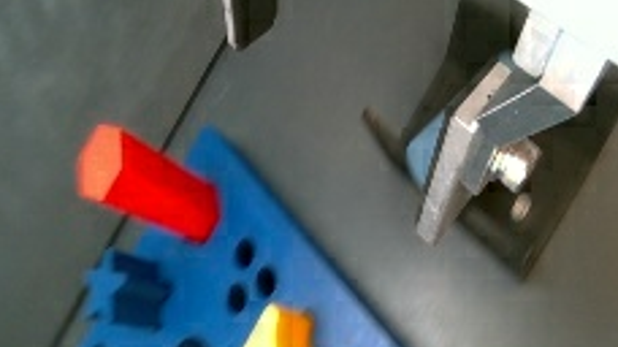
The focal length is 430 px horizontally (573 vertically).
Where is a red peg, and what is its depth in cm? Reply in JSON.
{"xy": [120, 172], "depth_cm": 26.2}
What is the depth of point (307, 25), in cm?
41.1
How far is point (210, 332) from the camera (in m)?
0.33
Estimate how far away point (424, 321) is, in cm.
31.2
